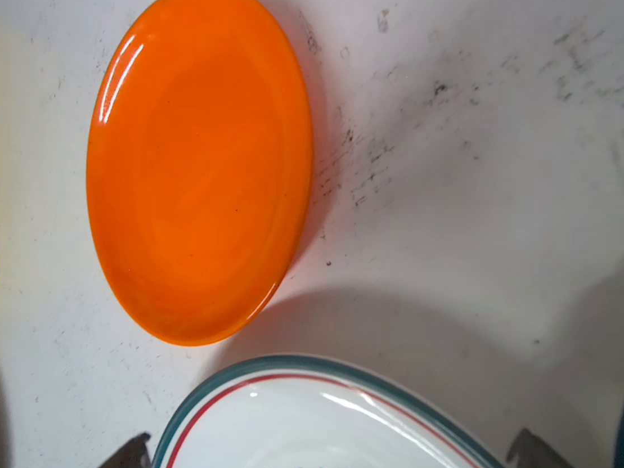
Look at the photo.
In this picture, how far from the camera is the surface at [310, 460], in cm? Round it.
15 centimeters
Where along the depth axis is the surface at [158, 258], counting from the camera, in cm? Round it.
21 centimeters
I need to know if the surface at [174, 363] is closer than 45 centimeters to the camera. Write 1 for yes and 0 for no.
1
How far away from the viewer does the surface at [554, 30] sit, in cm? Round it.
11 centimeters
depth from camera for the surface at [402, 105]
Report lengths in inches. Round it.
5 inches
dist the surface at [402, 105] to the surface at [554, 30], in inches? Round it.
2 inches
